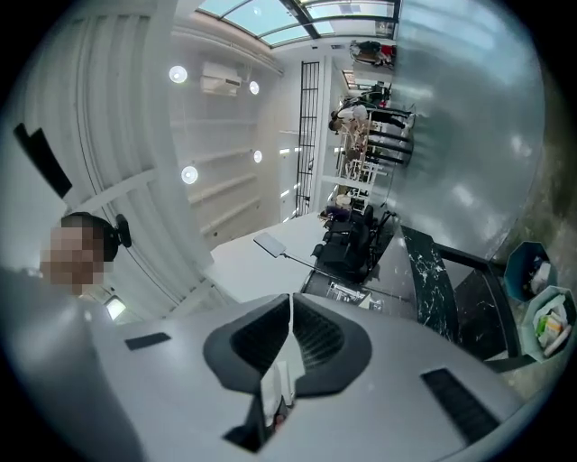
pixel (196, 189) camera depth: 4.79 meters.
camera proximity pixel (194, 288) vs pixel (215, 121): Pixel (194, 288).
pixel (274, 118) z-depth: 5.53 meters.
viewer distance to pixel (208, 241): 5.73 meters.
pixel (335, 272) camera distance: 2.21 meters.
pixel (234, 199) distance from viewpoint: 6.70 meters.
